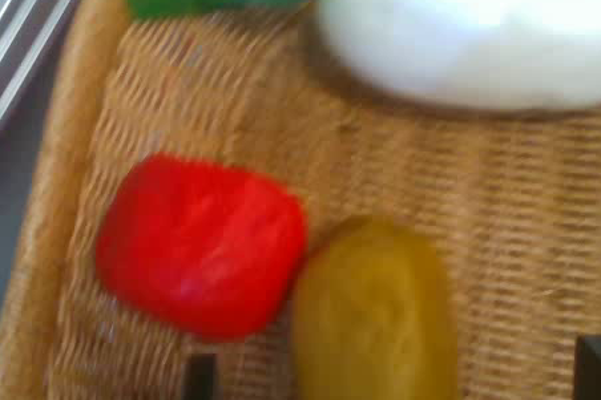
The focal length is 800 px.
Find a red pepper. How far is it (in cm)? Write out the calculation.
Location: (202, 245)
Edges: (109, 208), (287, 279)
Size in pixels = √((287 - 109)² + (279 - 208)²) = 192 px
Real size ≈ 7.1 cm
Depth = focal length · real size / size in pixels = 800 · 7.1 / 192 = 29.6 cm
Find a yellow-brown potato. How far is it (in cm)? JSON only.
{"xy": [375, 340], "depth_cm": 25.7}
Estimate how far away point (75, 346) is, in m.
0.317
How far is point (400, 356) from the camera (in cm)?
25.5
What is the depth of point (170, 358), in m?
0.316
